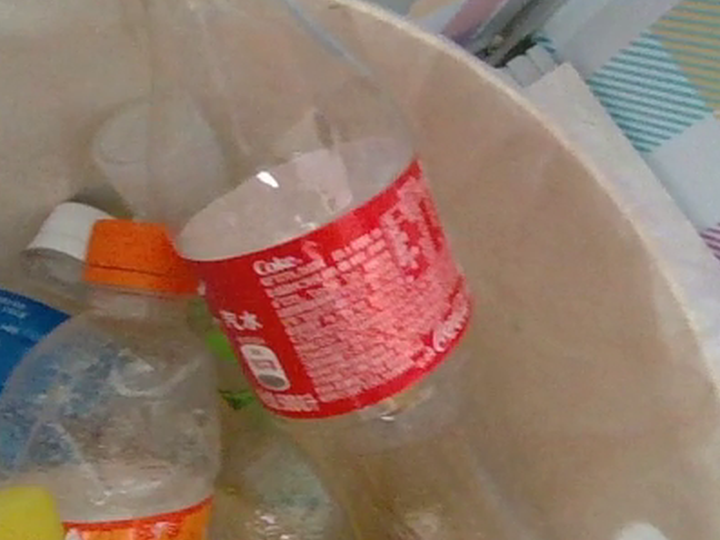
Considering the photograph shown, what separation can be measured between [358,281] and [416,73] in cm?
7.1

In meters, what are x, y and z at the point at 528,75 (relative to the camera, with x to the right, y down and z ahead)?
(0.149, -0.172, 0.615)

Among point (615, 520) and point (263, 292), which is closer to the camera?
point (263, 292)

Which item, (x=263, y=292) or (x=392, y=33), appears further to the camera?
(x=392, y=33)

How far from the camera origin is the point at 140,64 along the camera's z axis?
0.619ft

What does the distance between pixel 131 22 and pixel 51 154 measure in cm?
5.7

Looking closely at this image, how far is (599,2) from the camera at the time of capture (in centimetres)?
58.1

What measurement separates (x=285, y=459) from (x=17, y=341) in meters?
0.089

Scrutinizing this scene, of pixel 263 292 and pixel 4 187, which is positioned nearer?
pixel 263 292

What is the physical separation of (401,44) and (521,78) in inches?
18.08

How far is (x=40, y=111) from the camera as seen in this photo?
0.189m

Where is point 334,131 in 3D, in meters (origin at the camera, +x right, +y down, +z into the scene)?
(-0.005, -0.030, 0.154)

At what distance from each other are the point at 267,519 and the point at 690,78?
504 mm

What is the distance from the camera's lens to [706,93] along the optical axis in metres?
0.555

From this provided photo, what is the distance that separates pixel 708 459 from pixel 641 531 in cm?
3.2

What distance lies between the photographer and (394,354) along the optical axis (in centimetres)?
15.9

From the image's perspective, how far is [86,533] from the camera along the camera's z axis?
0.545ft

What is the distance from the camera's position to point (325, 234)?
0.149m

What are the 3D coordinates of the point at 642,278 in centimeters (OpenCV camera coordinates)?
(8.0, 0.2, 19.5)

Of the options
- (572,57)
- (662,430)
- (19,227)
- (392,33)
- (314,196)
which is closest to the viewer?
(314,196)

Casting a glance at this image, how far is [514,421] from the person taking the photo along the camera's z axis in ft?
0.841

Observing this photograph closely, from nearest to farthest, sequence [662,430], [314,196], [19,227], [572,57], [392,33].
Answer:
[314,196] → [392,33] → [662,430] → [19,227] → [572,57]

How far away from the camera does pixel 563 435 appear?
237mm
